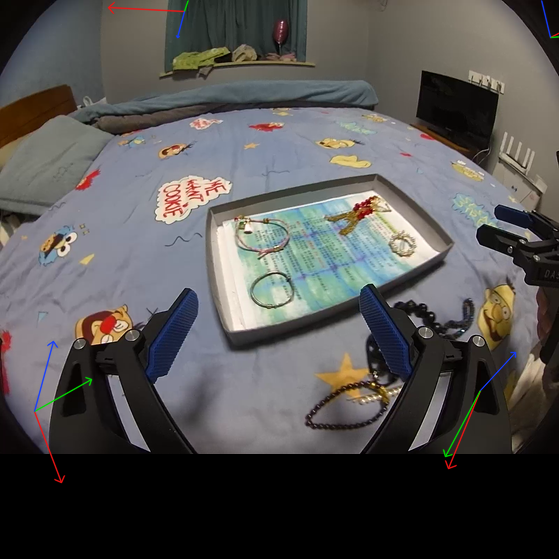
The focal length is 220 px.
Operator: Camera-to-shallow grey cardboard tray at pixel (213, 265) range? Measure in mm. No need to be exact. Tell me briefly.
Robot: 233 mm or so.
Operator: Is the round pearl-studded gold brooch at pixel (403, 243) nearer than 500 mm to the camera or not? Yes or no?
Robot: Yes
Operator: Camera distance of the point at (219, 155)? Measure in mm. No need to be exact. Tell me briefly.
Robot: The point at (219, 155) sits about 524 mm away.
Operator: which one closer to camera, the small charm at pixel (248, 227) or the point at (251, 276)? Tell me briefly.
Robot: That would be the point at (251, 276).
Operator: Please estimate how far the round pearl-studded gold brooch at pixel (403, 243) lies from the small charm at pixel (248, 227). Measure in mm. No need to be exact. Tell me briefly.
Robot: approx 223 mm
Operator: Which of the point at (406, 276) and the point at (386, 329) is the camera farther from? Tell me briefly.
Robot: My answer is the point at (406, 276).
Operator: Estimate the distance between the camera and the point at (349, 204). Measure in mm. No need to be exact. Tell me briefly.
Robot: About 341 mm from the camera.
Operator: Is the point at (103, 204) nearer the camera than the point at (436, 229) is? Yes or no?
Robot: No
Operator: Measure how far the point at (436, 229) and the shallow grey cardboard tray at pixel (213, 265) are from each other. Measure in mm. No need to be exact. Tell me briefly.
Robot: Around 301 mm.
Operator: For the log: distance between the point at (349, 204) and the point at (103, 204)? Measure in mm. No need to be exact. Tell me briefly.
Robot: About 501 mm, straight-line.
